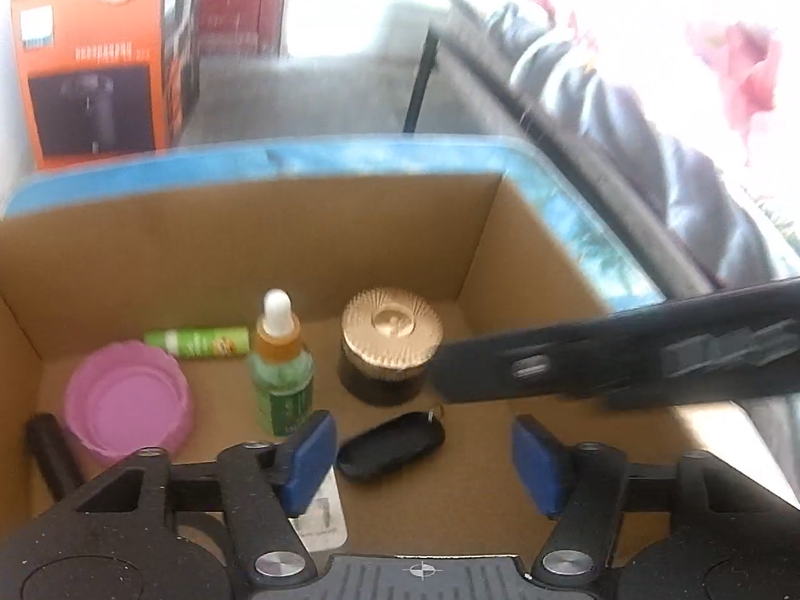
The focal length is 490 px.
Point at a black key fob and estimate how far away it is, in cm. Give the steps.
Pixel: (391, 445)
Opposite edges: (379, 425), (399, 466)
Apparent size = √((399 - 379)² + (466 - 425)²) = 46 px
Real size ≈ 2.4 cm
Depth = focal length · real size / apparent size = 490 · 2.4 / 46 = 25.6 cm
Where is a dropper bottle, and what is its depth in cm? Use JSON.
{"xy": [281, 374], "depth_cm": 20.7}
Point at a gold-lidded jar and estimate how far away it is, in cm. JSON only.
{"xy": [390, 345], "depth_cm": 24.8}
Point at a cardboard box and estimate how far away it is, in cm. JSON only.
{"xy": [100, 244], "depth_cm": 19.9}
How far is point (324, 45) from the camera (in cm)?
168.1
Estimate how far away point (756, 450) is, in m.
0.31
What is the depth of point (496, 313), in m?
0.29
